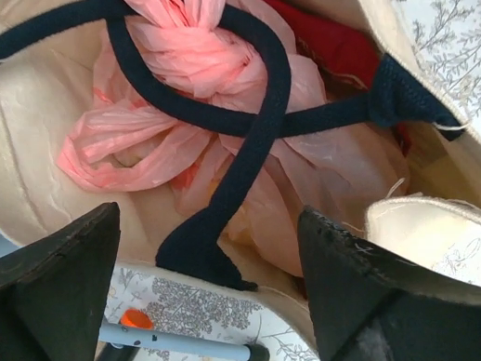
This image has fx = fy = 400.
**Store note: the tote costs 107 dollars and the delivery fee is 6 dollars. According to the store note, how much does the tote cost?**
The tote costs 107 dollars.

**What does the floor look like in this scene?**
The floor is pale with a pattern of small dark speckles.

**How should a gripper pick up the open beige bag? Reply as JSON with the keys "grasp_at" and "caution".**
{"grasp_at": "the dark handles", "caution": "lift slowly and keep it upright so the contents do not spill"}

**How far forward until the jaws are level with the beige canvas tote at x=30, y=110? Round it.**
About 0.09 m.

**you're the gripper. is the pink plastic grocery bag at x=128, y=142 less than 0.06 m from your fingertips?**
nope

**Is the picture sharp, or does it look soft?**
The picture looks somewhat soft, with fine details a little blurred.

